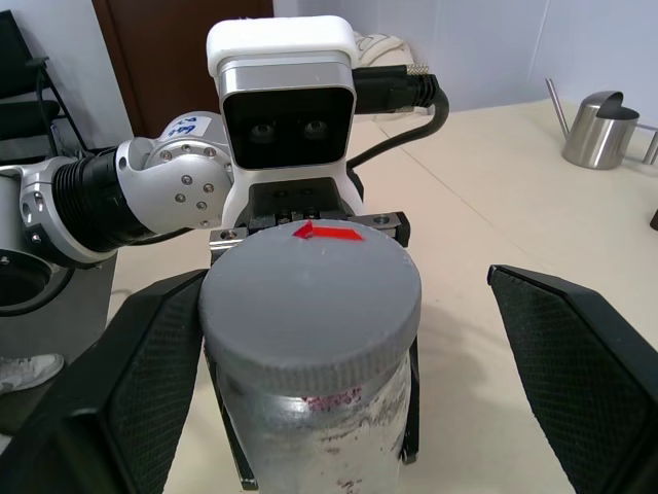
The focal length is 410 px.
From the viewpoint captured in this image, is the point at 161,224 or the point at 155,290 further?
the point at 161,224

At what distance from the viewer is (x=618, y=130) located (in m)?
0.551

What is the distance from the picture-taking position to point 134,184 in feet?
0.752

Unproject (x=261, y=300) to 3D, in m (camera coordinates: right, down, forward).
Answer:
(-0.013, 0.011, 0.087)

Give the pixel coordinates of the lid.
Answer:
[309, 294]

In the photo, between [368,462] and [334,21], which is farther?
[334,21]

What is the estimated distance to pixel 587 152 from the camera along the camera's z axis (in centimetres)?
59.1

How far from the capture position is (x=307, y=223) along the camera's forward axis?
4.30 inches

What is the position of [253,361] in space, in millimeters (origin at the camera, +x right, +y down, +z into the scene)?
(-13, 21, 75)

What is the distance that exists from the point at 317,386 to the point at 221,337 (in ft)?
0.069

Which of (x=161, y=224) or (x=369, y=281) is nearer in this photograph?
(x=369, y=281)

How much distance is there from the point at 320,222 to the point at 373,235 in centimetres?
1.5

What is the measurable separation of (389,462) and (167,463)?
0.195 feet

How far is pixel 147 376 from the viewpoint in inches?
2.54

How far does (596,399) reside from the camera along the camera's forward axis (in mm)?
65

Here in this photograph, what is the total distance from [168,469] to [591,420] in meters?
0.073

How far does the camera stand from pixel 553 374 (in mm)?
76

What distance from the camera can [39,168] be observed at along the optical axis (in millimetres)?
237
